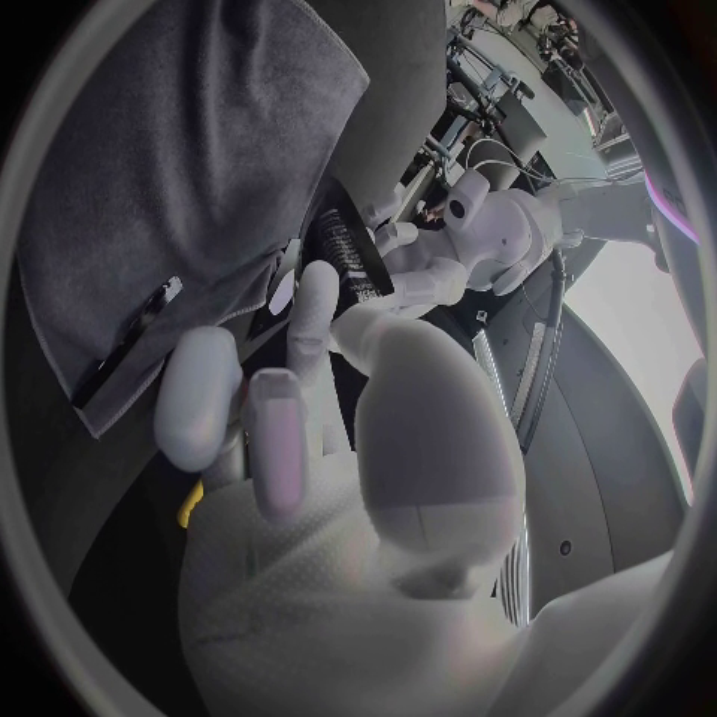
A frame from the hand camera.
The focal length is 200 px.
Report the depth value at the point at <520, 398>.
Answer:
The camera is 55.8 cm from the point at <520, 398>.
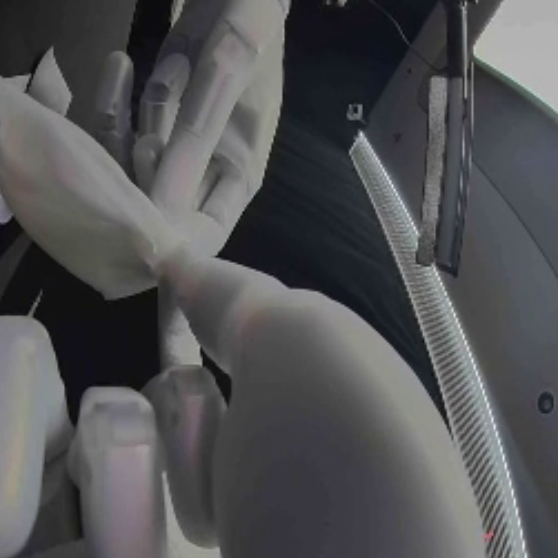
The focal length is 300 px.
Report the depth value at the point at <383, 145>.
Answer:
The camera is 264.1 cm from the point at <383, 145>.
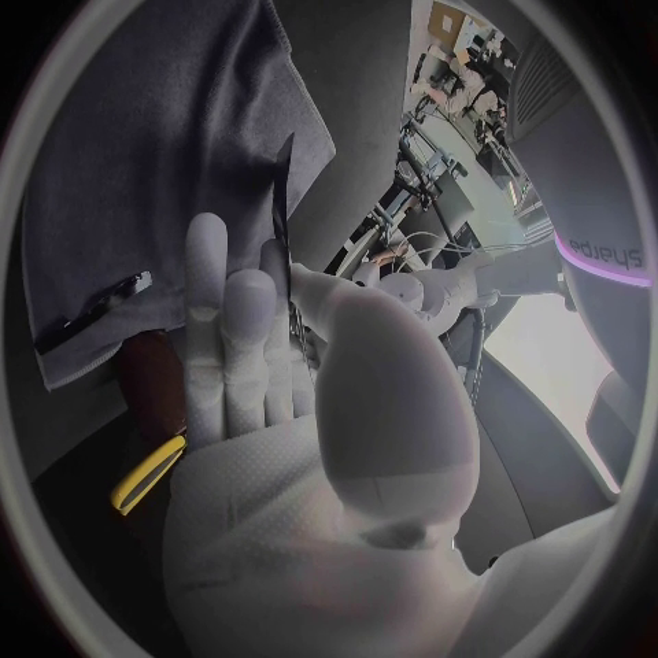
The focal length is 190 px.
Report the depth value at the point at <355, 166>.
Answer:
The camera is 30.7 cm from the point at <355, 166>.
